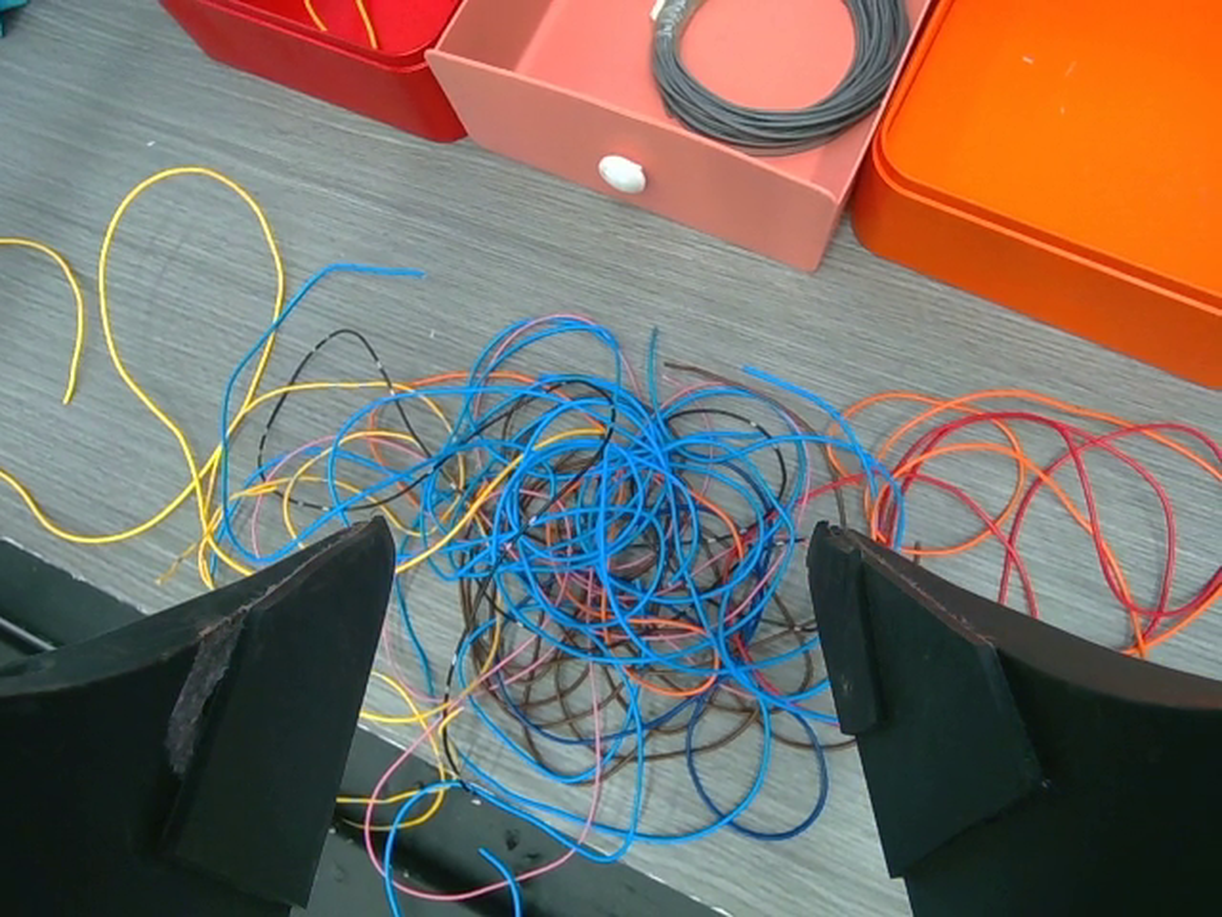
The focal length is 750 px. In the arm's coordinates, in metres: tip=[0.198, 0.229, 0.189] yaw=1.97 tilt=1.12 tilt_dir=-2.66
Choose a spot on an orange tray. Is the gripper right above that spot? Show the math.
Orange tray: pixel (1041, 172)
Where the gripper would land: (669, 596)
Gap right in the image: about 0.167 m
Gap up in the image: about 0.186 m
Image right, in the arm's axes = (cos(yaw), sin(yaw)) = (cos(1.97), sin(1.97)) = (-0.389, 0.921)
Image up, in the arm's axes = (-sin(yaw), cos(yaw)) = (-0.921, -0.389)
Move = gap right * image right + gap up * image up = 0.167 * (-0.389, 0.921) + 0.186 * (-0.921, -0.389) = (-0.236, 0.081) m
Goal = tip + move = (0.198, 0.229) + (-0.236, 0.081) = (-0.038, 0.310) m
Distance to move = sqrt((-0.236)^2 + 0.081^2) = 0.250 m
Lined up (within 0.02 m)? 0.250 >= 0.02, so no
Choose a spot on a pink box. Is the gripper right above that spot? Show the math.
Pink box: pixel (548, 86)
Where the gripper would land: (669, 596)
Gap right in the image: about -0.040 m
Gap up in the image: about 0.194 m
Image right, in the arm's axes = (cos(yaw), sin(yaw)) = (cos(1.97), sin(1.97)) = (-0.389, 0.921)
Image up, in the arm's axes = (-sin(yaw), cos(yaw)) = (-0.921, -0.389)
Move = gap right * image right + gap up * image up = -0.040 * (-0.389, 0.921) + 0.194 * (-0.921, -0.389) = (-0.163, -0.112) m
Goal = tip + move = (0.198, 0.229) + (-0.163, -0.112) = (0.035, 0.117) m
Distance to move = sqrt((-0.163)^2 + (-0.112)^2) = 0.198 m
Lined up (within 0.02 m)? 0.198 >= 0.02, so no
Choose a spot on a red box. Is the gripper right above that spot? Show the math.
Red box: pixel (270, 39)
Where the gripper would land: (669, 596)
Gap right in the image: about -0.184 m
Gap up in the image: about 0.257 m
Image right, in the arm's axes = (cos(yaw), sin(yaw)) = (cos(1.97), sin(1.97)) = (-0.389, 0.921)
Image up, in the arm's axes = (-sin(yaw), cos(yaw)) = (-0.921, -0.389)
Move = gap right * image right + gap up * image up = -0.184 * (-0.389, 0.921) + 0.257 * (-0.921, -0.389) = (-0.165, -0.269) m
Goal = tip + move = (0.198, 0.229) + (-0.165, -0.269) = (0.033, -0.040) m
Distance to move = sqrt((-0.165)^2 + (-0.269)^2) = 0.316 m
Lined up (within 0.02 m)? 0.316 >= 0.02, so no
